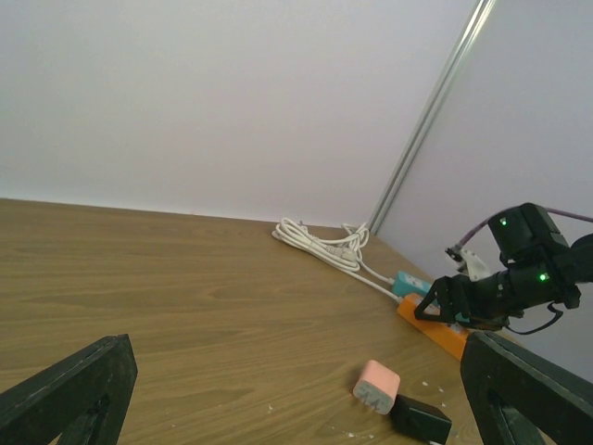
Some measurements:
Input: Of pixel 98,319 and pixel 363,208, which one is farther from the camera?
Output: pixel 363,208
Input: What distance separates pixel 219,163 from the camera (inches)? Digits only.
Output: 26.2
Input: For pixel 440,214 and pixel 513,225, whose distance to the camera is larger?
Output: pixel 440,214
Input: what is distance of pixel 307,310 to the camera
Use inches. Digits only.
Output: 20.3
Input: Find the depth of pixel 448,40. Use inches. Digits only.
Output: 33.1
